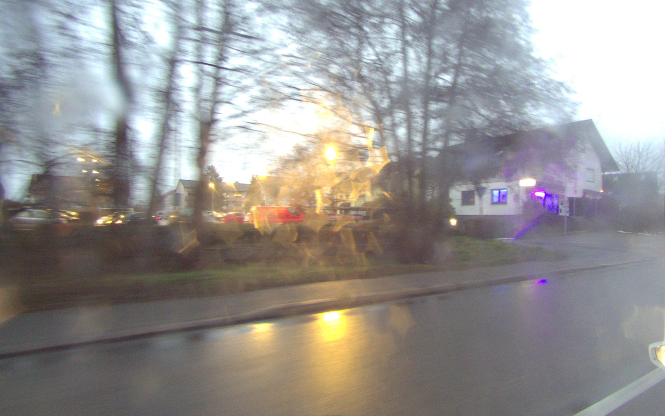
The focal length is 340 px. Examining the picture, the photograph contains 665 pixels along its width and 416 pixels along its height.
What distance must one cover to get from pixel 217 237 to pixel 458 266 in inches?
348

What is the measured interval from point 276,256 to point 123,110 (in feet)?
23.2

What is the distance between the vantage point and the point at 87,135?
740 cm

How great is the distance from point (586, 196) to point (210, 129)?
136 ft

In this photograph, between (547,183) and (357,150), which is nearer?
(547,183)

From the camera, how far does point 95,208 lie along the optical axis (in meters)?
7.65

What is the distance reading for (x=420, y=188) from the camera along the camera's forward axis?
1455cm

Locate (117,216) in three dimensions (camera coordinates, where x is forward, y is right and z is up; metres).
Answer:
(8.23, -5.25, -0.15)

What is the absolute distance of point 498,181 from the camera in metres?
30.0

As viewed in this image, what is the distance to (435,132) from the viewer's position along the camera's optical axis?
999cm

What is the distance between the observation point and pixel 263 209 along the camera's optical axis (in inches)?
1118

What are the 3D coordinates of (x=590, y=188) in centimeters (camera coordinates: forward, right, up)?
(3804, 2847, 241)

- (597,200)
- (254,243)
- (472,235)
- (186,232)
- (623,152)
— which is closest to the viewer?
(186,232)

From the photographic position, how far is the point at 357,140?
14.4 metres

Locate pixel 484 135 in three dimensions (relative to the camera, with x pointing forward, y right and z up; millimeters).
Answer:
(9252, 4060, 1963)

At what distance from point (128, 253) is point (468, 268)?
873 cm

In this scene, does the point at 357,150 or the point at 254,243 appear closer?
the point at 254,243

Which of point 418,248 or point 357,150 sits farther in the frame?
point 357,150

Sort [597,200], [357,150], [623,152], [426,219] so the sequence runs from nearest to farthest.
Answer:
[426,219] < [357,150] < [597,200] < [623,152]

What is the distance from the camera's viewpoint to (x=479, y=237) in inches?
699

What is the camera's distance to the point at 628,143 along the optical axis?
42.7 metres

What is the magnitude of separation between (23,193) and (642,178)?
5430 cm

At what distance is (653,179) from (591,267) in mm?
43839
